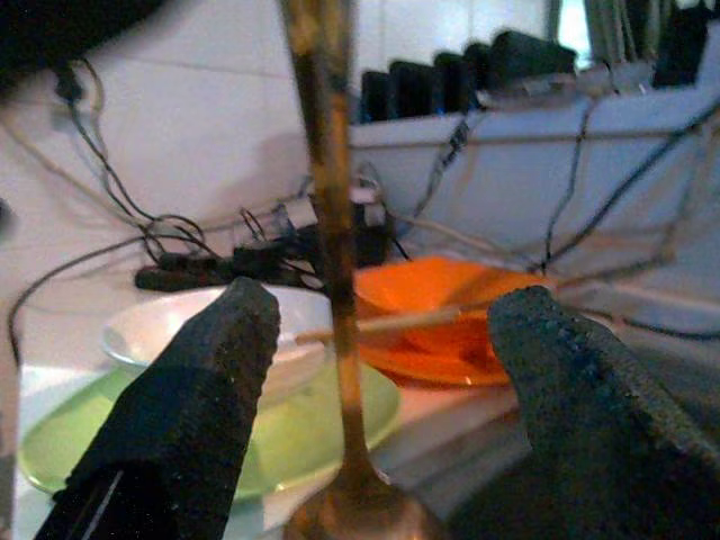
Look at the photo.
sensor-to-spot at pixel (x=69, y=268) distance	65.7 centimetres
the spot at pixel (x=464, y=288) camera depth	46.6 centimetres
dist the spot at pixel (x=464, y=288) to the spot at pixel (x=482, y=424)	18.8 centimetres
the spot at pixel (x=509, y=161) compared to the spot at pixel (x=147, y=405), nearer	the spot at pixel (x=147, y=405)
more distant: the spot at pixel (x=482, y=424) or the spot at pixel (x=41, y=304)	the spot at pixel (x=41, y=304)
